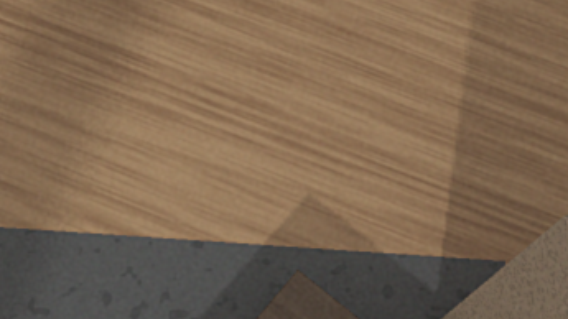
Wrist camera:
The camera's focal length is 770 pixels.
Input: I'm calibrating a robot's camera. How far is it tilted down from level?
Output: Roughly 67 degrees
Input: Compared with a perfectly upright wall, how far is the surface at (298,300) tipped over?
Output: Roughly 90 degrees
